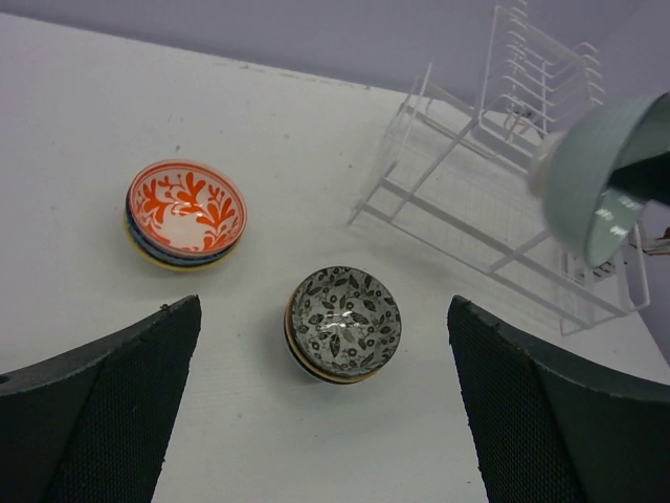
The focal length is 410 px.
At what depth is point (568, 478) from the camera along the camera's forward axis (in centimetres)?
7.1

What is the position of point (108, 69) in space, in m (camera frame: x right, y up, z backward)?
(-0.320, 0.254, -0.554)

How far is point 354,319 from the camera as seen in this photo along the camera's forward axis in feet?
1.548

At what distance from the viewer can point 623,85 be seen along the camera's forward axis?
0.832 m

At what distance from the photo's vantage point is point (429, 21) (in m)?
0.719

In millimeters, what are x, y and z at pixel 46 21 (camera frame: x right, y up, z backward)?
(-409, 323, -561)

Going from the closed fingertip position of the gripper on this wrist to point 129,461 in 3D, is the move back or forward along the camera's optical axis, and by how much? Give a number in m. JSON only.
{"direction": "back", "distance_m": 0.047}

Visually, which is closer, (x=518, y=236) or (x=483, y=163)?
(x=518, y=236)

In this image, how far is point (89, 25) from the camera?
0.581m

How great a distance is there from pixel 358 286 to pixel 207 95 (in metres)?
0.376

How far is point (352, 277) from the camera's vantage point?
45.4 cm

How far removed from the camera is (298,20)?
2.140 feet

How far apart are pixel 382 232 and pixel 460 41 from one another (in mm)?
441

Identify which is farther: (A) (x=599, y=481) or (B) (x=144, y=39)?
(B) (x=144, y=39)

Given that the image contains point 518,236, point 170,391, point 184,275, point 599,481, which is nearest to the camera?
point 599,481

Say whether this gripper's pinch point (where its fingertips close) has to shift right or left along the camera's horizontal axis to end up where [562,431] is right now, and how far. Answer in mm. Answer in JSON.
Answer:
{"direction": "right", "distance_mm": 47}

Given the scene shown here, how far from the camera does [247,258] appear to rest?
0.498m

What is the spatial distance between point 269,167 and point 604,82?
765mm

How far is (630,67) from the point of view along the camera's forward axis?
82.1cm

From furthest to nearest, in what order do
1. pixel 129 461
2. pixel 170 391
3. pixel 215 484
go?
pixel 215 484 → pixel 170 391 → pixel 129 461

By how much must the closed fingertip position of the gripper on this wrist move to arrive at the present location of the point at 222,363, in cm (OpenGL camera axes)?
(-11.7, -8.9, -27.9)

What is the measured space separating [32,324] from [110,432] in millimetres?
369

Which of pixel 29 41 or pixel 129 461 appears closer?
pixel 129 461

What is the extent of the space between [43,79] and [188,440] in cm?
47.5

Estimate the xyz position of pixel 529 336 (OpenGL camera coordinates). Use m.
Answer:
(0.046, -0.020, -0.100)

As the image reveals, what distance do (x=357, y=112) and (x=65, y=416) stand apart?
0.708 m

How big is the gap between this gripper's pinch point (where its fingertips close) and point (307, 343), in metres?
0.296
